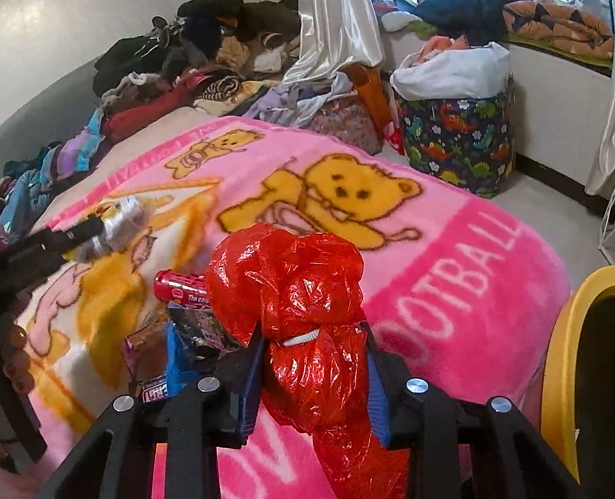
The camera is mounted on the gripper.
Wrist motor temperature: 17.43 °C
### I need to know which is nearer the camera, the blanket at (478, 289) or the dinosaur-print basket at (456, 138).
The blanket

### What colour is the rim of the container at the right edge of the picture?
Yellow

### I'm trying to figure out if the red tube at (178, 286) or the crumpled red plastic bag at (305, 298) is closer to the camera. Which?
The crumpled red plastic bag

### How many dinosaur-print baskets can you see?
There is one dinosaur-print basket.

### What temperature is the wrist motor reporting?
17.43 °C

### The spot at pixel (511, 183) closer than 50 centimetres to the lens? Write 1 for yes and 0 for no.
0

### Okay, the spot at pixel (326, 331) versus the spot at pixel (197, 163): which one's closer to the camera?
The spot at pixel (326, 331)

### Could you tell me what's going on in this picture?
A gripper holds a crumpled plastic bag above a bed with a cartoon bear blanket, with wrappers on the bed and piles of clothes in the background.

